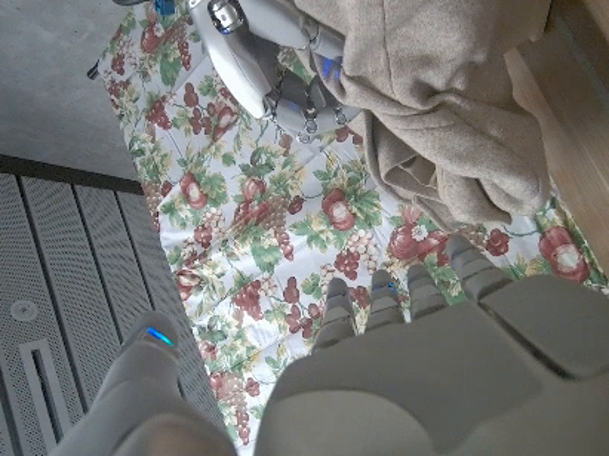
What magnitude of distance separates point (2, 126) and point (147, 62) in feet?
2.421

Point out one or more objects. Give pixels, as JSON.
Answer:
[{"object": "hanging coat", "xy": [452, 71]}]

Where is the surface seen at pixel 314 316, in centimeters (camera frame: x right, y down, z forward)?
(2.5, 18.3, 72.9)

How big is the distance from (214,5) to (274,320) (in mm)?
604

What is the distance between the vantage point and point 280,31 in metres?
0.307

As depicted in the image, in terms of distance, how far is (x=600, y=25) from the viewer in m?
0.295

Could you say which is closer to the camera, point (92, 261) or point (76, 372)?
point (76, 372)

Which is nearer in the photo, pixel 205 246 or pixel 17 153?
pixel 205 246

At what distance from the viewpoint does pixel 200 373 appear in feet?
5.435

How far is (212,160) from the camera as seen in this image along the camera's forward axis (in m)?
0.870

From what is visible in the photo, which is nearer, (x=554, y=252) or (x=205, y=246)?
(x=554, y=252)

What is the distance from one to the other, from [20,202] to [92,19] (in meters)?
0.736

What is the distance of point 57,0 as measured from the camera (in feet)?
3.351

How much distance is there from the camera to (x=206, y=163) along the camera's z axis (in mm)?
877

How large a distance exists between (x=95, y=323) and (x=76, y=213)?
1.621 feet

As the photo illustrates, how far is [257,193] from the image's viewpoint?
2.792 feet

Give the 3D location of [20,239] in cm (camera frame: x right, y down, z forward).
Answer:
(-106.0, 4.3, 131.8)

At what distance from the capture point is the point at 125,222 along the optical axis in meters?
1.799
